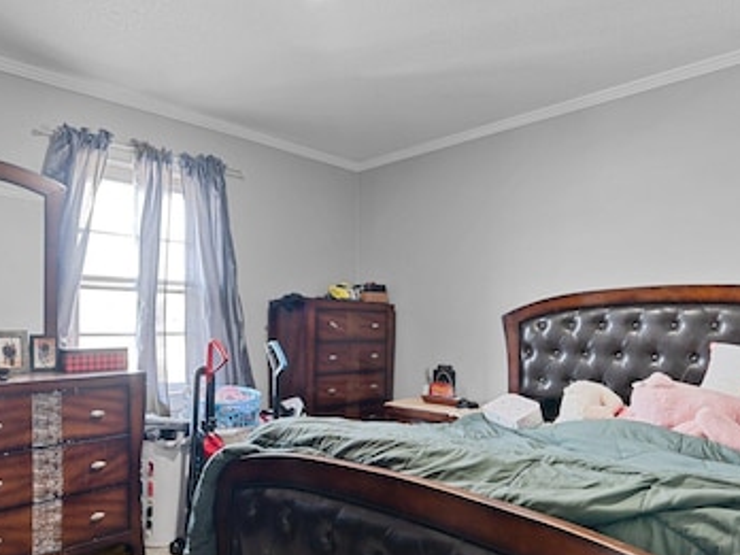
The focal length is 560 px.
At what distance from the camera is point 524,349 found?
3.57m

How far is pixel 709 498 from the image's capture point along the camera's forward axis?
3.36ft

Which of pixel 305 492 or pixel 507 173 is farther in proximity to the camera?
pixel 507 173

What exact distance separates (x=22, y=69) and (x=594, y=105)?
3189 mm

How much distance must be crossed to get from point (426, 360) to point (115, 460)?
7.58ft

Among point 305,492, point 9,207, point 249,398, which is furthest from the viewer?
point 249,398

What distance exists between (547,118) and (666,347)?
1.57m

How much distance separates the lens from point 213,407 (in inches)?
115

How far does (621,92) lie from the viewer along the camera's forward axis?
3341 mm

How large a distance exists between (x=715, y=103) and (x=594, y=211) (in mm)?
763

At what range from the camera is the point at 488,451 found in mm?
1485

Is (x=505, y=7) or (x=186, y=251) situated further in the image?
(x=186, y=251)

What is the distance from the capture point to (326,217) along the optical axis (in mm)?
4478

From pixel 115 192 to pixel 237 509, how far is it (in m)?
2.22

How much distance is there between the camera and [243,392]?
339cm

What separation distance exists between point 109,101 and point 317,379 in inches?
85.8

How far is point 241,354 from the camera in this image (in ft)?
12.1

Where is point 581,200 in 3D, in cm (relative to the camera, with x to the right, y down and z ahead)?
(124, -44, 348)

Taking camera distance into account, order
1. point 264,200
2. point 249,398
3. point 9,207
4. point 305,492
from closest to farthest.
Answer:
point 305,492
point 9,207
point 249,398
point 264,200

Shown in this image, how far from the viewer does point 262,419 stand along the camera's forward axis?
11.3 ft

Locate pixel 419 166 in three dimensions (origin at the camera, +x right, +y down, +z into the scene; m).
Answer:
(0.36, -0.82, 4.34)

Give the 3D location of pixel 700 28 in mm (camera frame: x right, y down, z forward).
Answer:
(1489, -1118, 2752)

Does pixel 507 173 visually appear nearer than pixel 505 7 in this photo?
No
